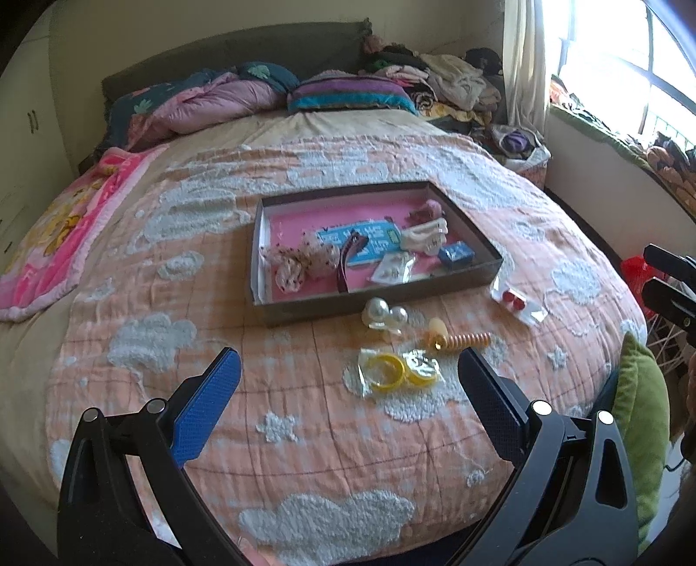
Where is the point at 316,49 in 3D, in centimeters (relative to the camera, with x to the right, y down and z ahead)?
(-22.2, -164.2, 140.3)

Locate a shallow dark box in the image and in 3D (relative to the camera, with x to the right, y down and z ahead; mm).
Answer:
(348,302), at (1, 25, 271)

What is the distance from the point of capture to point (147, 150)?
2.820ft

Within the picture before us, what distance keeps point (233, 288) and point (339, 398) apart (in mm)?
188

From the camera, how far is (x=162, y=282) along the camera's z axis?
31.8 centimetres

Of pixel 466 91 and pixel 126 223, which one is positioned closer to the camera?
pixel 126 223

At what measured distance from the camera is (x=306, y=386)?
233 millimetres

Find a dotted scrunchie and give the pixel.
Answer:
(300, 261)

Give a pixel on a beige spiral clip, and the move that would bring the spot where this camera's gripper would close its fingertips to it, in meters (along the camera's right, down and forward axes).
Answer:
(461, 340), offset (0.120, 0.031, 0.127)

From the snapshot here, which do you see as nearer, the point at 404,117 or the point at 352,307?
the point at 352,307

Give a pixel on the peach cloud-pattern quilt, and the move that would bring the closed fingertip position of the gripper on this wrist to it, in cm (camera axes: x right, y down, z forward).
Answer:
(305, 436), offset (-3.6, 10.3, 7.2)

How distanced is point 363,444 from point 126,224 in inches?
24.57

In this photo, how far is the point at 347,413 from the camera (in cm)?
21.7

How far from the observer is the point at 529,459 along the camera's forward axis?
4.3cm

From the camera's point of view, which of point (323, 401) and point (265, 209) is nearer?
point (323, 401)

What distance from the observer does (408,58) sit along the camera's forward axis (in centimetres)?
136.9

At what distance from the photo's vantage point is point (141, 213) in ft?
1.531

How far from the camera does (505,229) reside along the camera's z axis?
0.406 m

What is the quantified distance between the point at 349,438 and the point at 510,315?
0.237 meters

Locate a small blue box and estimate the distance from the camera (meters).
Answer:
[455, 257], 0.317 meters

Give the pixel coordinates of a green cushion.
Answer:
(640, 414)

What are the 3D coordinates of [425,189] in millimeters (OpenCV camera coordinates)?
(142, -159, 455)

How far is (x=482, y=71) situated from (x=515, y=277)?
2.016 meters
